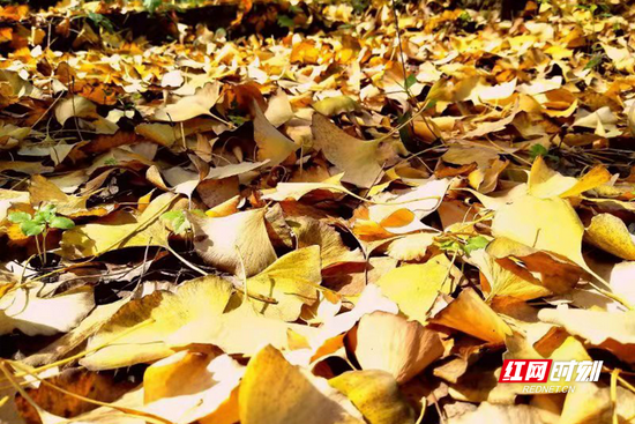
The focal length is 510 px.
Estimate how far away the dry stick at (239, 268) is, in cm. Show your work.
Edge pixels: (173, 255), (274, 301)
Actual size ≈ 11.0 cm
Size in pixels = √((274 - 173)² + (301 - 255)²) = 111 px
Distance = focal length × actual size / size in pixels = 510 × 11.0 / 111 = 50.5 cm
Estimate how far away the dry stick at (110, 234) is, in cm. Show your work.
Edge pixels: (61, 239), (174, 198)
Actual size ≈ 13.1 cm
Size in pixels = √((174 - 61)² + (239 - 198)²) = 120 px
Distance = focal length × actual size / size in pixels = 510 × 13.1 / 120 = 55.7 cm
